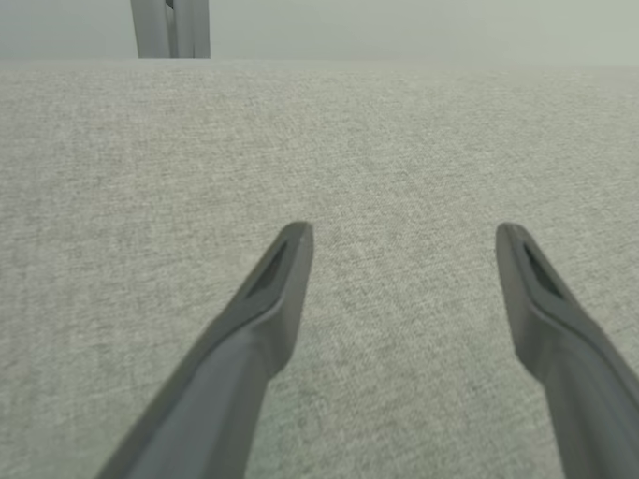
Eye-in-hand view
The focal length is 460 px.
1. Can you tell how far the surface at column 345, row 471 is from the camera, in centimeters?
10.1 cm.
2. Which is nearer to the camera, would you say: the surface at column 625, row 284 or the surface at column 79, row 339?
The surface at column 79, row 339.
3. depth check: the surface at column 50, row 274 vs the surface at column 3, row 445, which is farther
The surface at column 50, row 274.
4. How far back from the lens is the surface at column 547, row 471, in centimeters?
10.3 cm.
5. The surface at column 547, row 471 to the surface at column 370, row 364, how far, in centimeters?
4.9 cm.
